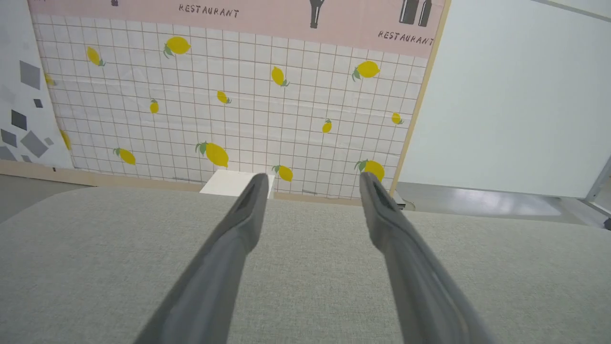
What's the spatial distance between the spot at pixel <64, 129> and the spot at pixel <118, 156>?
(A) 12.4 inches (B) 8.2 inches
B
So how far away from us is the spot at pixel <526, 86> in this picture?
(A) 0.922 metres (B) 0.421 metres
A
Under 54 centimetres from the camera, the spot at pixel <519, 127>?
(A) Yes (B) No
B
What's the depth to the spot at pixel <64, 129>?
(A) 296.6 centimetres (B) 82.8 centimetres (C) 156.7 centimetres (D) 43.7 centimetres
B
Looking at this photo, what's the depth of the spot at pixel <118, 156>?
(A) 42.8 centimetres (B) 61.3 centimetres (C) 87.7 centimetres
C
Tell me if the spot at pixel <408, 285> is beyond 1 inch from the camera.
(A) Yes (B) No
A
